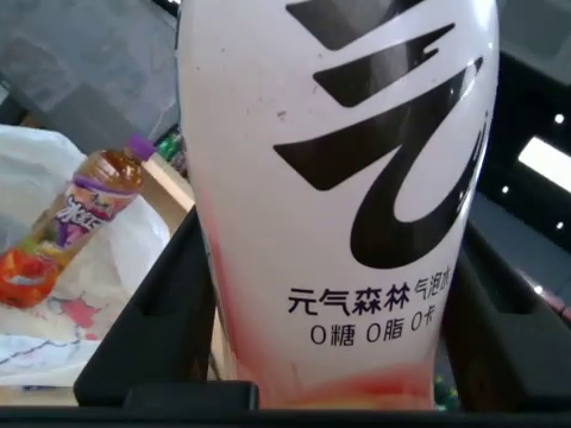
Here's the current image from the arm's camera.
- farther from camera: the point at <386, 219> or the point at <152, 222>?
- The point at <152, 222>
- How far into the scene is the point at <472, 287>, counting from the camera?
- Roughly 0.086 meters
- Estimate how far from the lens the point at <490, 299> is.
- Roughly 0.085 meters
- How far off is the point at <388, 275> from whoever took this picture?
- Roughly 0.075 meters
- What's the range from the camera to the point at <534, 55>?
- Roughly 3.155 meters
